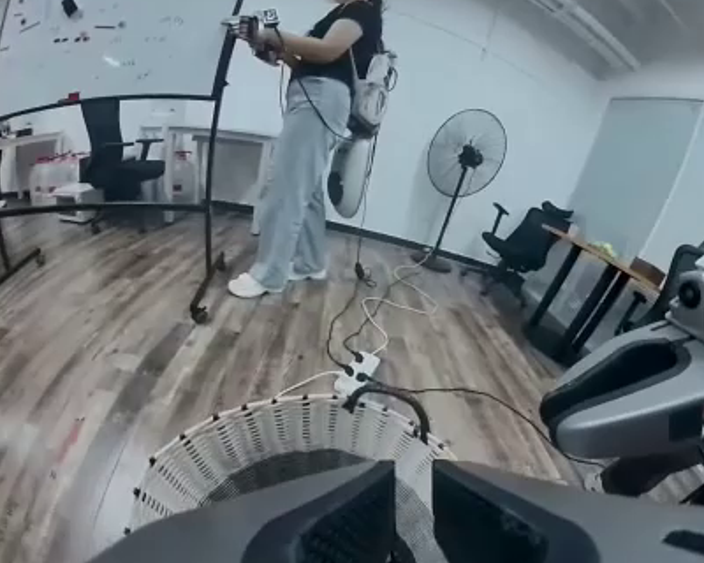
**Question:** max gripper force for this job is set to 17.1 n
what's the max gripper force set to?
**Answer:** the max gripper force is set to 17.1 n.

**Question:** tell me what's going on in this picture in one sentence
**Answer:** a robot gripper is over a woven basket on a wood-look floor, with a person in light blue jeans standing by a whiteboard and a fan, desks and office chairs around the room.

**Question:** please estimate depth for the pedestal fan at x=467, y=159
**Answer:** 7.2 ft

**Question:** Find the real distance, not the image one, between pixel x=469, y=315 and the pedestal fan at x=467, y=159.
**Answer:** 4.8 ft

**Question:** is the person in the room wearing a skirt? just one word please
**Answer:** no

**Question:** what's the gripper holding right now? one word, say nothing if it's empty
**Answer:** nothing

